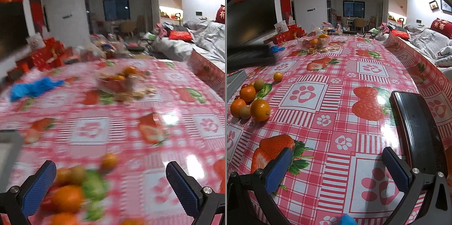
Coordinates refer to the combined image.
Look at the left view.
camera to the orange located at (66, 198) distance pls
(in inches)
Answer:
4.9 in
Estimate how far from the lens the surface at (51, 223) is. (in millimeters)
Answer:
100 mm
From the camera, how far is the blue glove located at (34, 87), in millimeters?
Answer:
426 mm
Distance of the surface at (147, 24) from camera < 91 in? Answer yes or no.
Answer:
no
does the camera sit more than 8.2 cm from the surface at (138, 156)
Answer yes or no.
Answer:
yes
